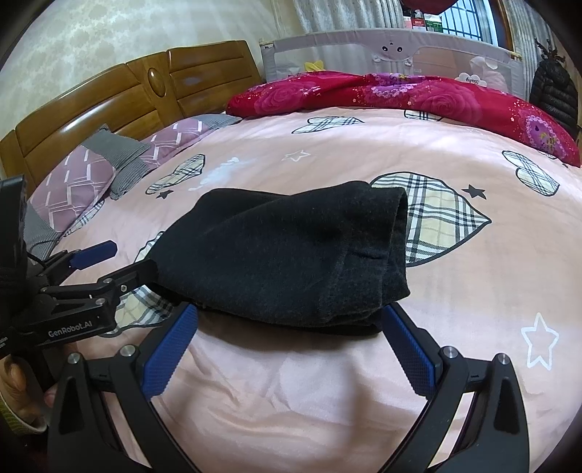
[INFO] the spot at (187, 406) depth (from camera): 12.2 cm.
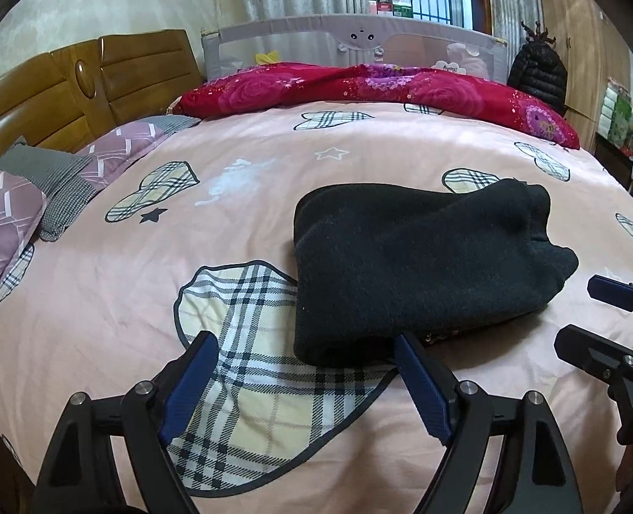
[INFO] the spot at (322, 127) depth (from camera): 52.9 cm.
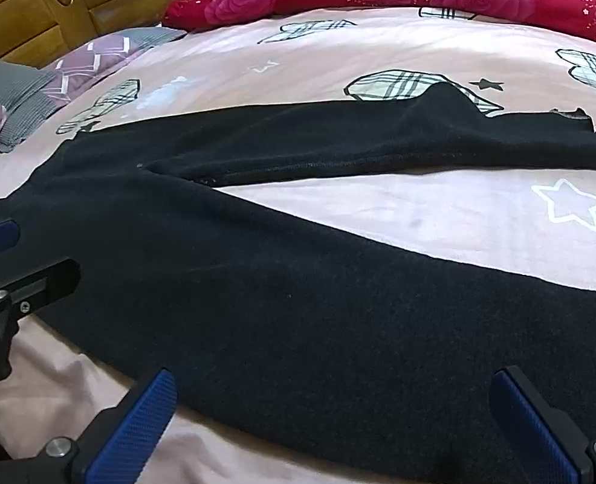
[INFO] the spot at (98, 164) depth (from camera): 38.3 cm.
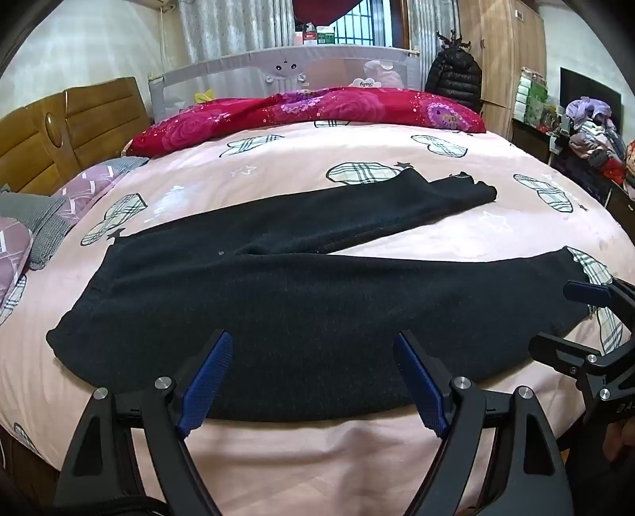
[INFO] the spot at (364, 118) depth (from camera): 78.2 cm.
